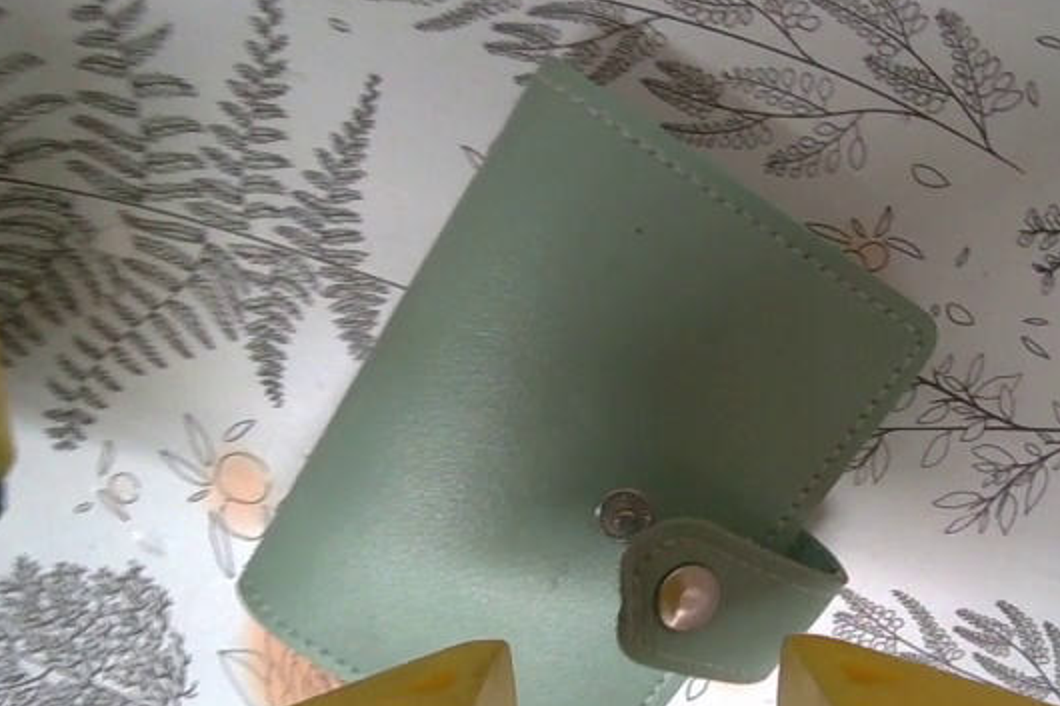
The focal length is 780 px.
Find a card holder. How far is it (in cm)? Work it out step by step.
Pixel: (595, 399)
Edge pixels: (384, 330), (833, 597)
Apparent span = √((833 - 384)² + (597 - 330)²) = 522 px
True span ≈ 8.1 cm
Distance from the camera = focal length · true span / apparent span = 780 · 8.1 / 522 = 12.1 cm
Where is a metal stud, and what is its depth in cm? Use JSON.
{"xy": [627, 515], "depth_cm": 12.4}
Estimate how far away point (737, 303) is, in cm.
11.8
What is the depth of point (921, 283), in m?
0.131
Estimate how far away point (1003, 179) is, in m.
0.127
